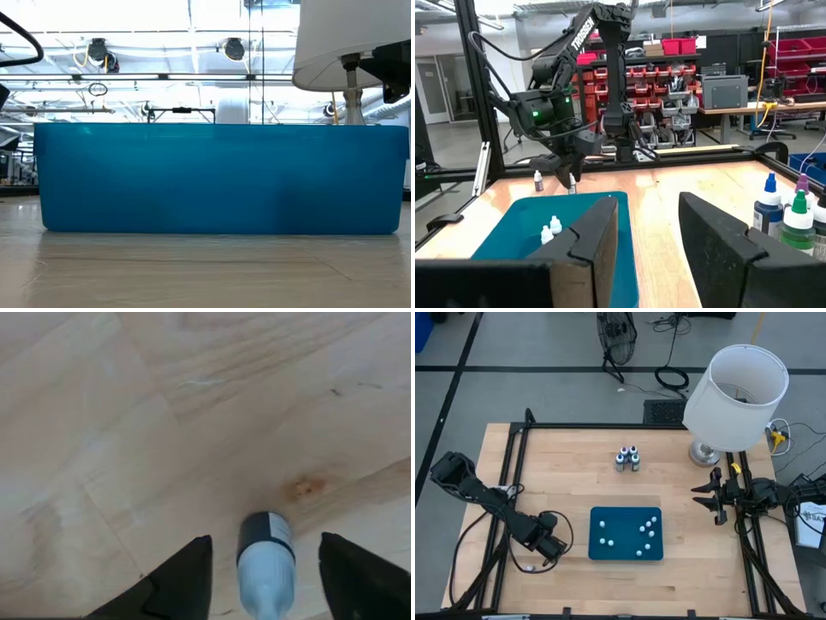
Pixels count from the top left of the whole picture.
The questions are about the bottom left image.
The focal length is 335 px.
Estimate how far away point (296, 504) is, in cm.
12.0
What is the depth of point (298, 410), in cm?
11.0
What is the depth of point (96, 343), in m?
0.106
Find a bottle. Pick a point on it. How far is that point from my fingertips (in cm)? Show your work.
Where the fingertips would meet: pixel (263, 542), depth ≈ 11.0 cm
Bottle: pixel (265, 552), depth ≈ 9.7 cm
Forward = object depth - fingertip depth = 9.7 - 11.0 = -1.3 cm
Right of the fingertips ≈ -0.1 cm
Down from the fingertips ≈ 0.1 cm
Total distance = √(forward² + right² + down²) = √((-1.3)² + (-0.1)² + 0.1²) = 1.3 cm
